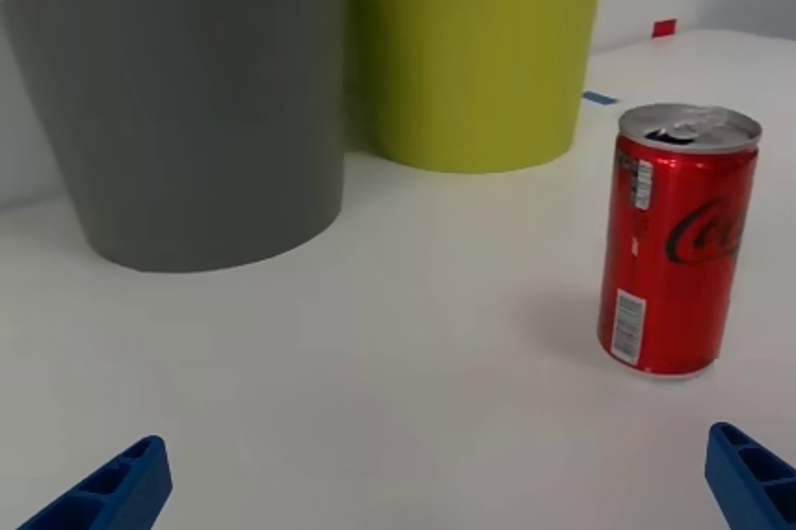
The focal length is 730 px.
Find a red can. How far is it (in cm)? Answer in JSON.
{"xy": [679, 196], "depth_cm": 26.2}
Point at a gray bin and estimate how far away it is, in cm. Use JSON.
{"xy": [175, 2], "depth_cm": 32.0}
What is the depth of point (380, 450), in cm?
26.8
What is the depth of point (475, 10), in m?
0.446
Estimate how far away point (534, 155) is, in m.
0.511
